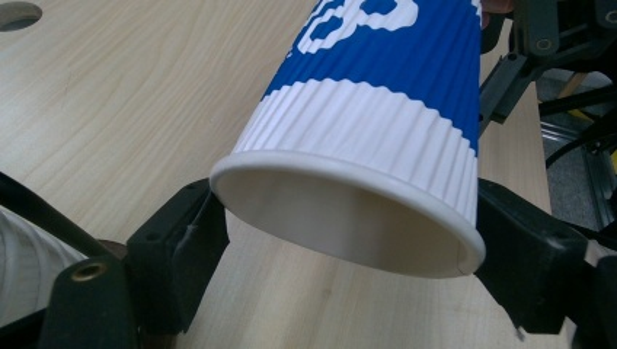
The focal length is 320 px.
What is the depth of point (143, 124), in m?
0.253
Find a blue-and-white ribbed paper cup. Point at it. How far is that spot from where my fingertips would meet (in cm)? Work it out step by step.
Where the fingertips would meet: pixel (335, 195), depth: about 11.4 cm
Blue-and-white ribbed paper cup: pixel (345, 175), depth: about 5.1 cm
Forward = object depth - fingertip depth = 5.1 - 11.4 = -6.3 cm
Right of the fingertips: about -0.4 cm
Down from the fingertips: about -0.7 cm
Straight-line distance = sqrt(forward^2 + right^2 + down^2) = sqrt((-6.3)^2 + (-0.4)^2 + (-0.7)^2) = 6.4 cm
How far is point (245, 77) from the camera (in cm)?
29.4
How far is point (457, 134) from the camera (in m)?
0.061
